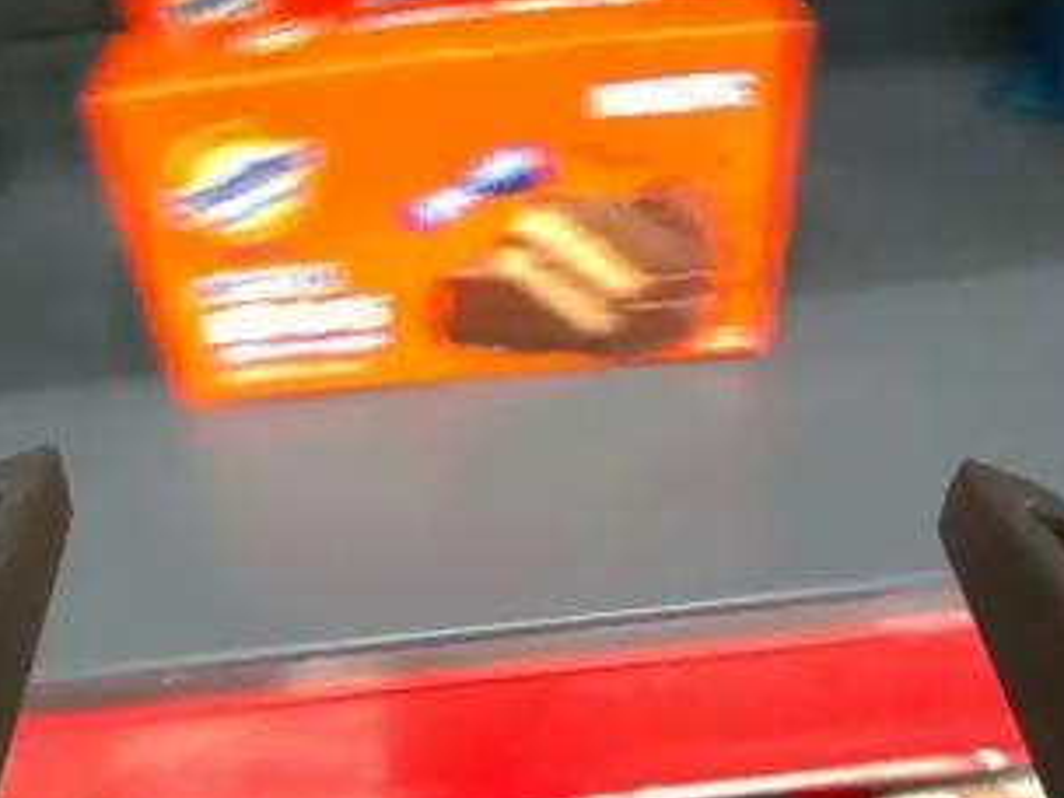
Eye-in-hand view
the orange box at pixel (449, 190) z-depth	30.6 cm.
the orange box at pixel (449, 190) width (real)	10.2 cm.
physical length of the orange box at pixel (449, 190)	18.1 cm.
